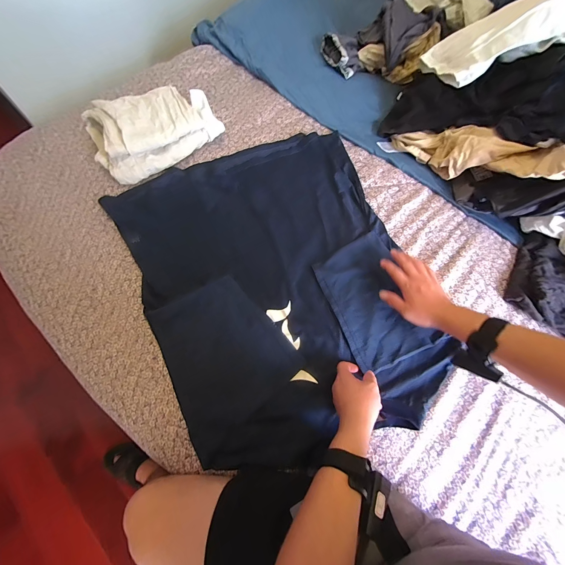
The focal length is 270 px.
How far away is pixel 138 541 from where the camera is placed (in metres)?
0.366

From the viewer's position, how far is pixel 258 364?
0.485 meters

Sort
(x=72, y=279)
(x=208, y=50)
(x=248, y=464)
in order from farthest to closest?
(x=208, y=50) → (x=72, y=279) → (x=248, y=464)

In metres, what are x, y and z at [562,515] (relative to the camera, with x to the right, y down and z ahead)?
(0.442, 0.367, 0.421)

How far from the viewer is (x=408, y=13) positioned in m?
0.690

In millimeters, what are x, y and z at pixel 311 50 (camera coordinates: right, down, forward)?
(85, -684, 788)

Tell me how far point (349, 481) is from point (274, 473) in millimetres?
182

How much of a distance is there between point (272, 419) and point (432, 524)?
25.6cm

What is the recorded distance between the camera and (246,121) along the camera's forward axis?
0.724m

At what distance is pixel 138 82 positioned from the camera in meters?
0.756

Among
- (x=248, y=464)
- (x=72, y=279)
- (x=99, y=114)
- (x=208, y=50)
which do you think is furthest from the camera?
(x=208, y=50)

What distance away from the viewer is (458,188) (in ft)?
2.145

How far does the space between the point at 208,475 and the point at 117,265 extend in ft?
1.395

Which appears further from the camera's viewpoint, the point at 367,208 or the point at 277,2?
the point at 277,2

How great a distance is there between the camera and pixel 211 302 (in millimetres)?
521

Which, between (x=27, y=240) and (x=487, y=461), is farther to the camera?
(x=27, y=240)

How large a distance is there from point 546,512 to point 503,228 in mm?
537

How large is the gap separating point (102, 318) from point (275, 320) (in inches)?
12.88

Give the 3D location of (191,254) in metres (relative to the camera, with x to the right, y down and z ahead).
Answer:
(-0.186, -0.058, 0.547)

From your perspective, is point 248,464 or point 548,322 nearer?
point 248,464

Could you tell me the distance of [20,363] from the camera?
3.140 feet

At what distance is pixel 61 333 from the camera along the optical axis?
0.505 m

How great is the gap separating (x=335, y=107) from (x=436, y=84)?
24.5 centimetres
